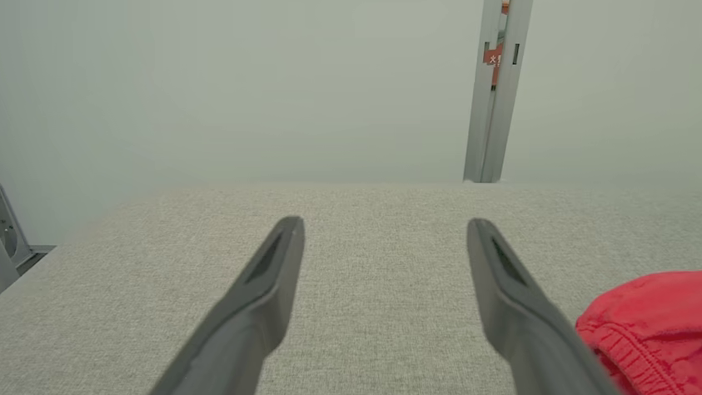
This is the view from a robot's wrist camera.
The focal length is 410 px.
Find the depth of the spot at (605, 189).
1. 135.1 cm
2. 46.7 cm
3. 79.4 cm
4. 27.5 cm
2
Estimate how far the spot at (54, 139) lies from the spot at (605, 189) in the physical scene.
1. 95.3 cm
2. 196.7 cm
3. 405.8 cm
1
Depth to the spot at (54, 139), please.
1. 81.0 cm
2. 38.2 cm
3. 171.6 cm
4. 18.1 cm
1
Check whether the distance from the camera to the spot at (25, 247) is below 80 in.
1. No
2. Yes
2
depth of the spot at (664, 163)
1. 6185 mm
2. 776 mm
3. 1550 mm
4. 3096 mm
2
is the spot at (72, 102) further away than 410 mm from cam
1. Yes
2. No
1
